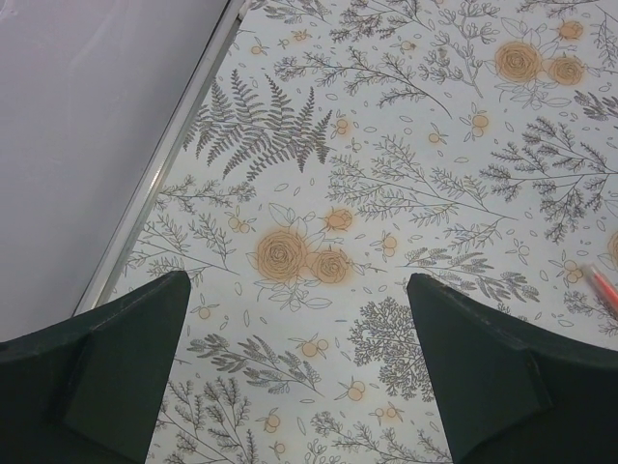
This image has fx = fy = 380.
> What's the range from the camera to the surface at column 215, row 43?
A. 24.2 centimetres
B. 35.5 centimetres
B. 35.5 centimetres
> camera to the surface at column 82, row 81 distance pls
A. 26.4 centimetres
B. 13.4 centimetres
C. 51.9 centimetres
A. 26.4 centimetres
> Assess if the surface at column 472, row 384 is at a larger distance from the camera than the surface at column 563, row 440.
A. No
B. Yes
B. Yes
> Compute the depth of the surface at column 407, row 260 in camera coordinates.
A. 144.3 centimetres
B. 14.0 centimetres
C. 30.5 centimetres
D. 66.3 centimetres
C. 30.5 centimetres
